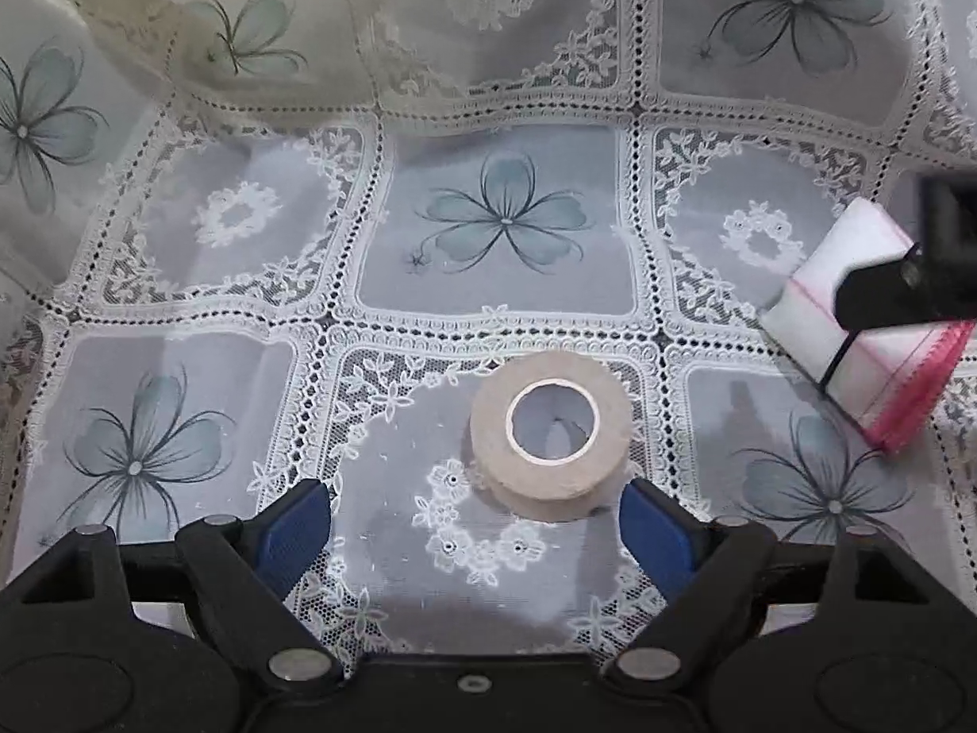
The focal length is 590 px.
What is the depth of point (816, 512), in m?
0.176
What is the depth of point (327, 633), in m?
0.154
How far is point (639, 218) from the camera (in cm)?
25.2
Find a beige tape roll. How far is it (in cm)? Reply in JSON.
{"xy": [544, 488], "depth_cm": 16.1}
